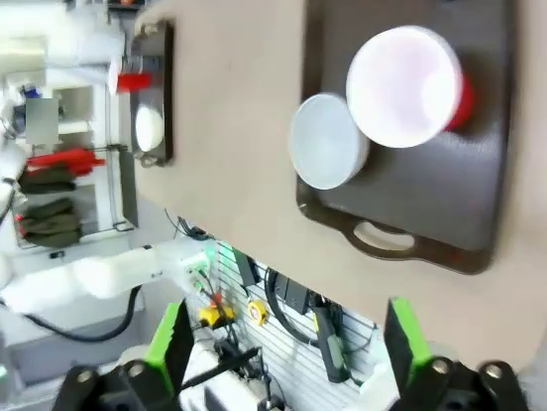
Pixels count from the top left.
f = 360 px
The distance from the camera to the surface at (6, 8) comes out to 268 cm.
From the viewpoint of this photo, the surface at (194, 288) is 113 cm away.
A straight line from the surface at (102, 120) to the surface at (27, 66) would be 113 cm long.
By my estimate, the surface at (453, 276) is 37 cm from the camera.
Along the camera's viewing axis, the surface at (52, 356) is 390 cm out.
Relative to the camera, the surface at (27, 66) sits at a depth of 305 cm.
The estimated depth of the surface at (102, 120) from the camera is 376 cm.
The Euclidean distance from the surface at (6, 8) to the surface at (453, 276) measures 446 cm.
